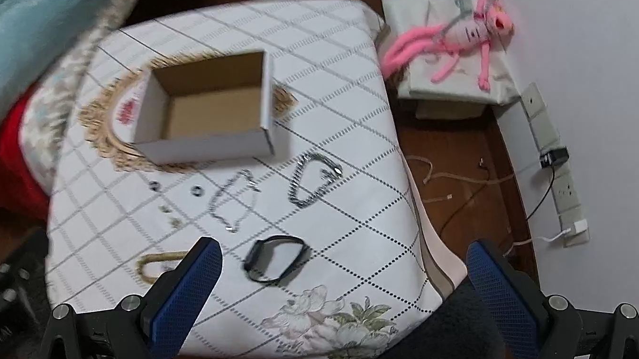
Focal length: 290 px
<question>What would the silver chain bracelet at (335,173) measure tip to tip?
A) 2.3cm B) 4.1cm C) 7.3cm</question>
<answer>C)</answer>
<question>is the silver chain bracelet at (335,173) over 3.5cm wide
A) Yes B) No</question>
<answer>A)</answer>
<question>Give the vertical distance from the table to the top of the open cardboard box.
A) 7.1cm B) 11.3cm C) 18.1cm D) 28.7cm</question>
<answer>A)</answer>
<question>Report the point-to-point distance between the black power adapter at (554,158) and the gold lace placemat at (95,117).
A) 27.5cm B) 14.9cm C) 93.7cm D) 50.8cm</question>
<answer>C)</answer>
